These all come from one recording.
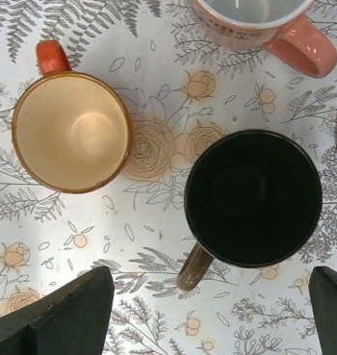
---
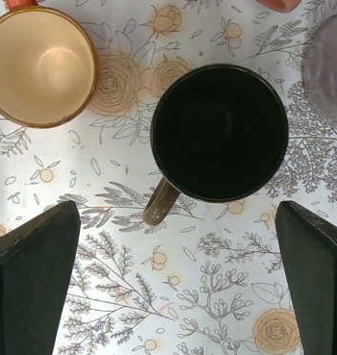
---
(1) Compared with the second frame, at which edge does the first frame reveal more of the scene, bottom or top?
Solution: Top
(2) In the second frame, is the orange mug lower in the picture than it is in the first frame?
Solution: No
